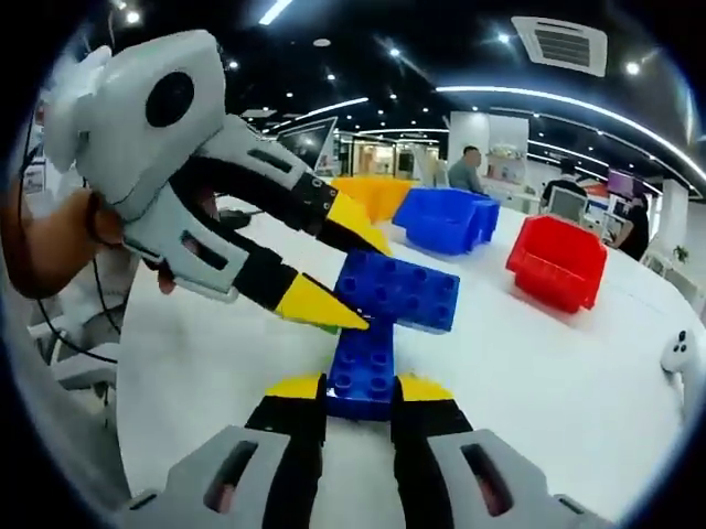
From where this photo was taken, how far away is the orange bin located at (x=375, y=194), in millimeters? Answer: about 401mm
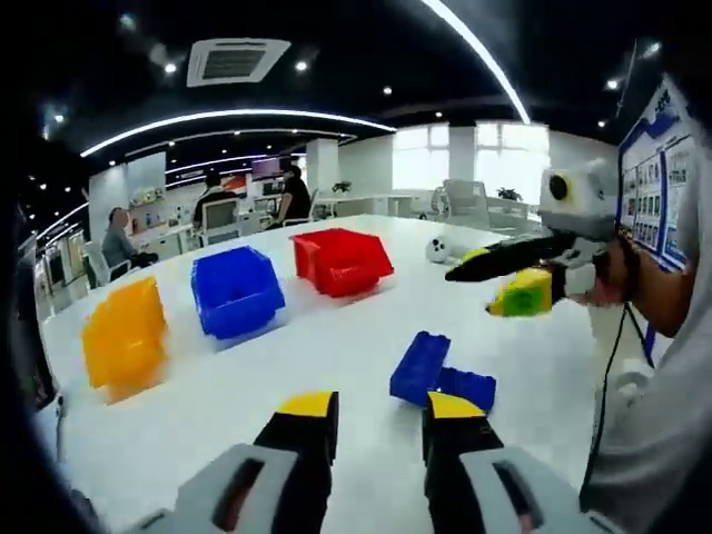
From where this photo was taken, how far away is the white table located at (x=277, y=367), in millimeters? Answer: about 214mm
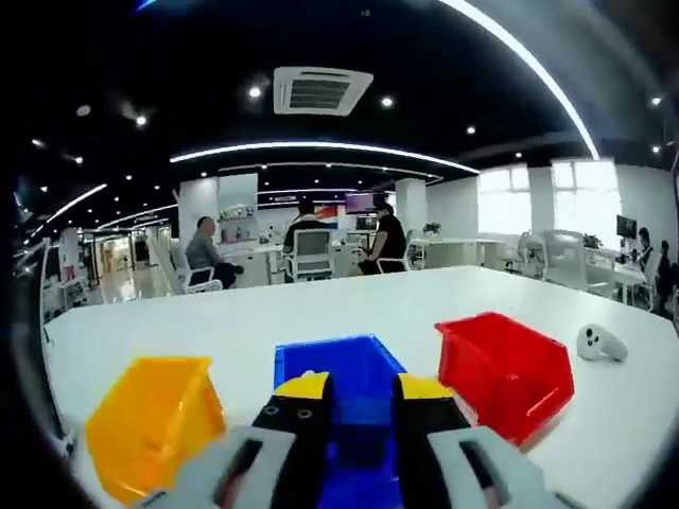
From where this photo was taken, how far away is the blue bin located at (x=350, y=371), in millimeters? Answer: about 226mm
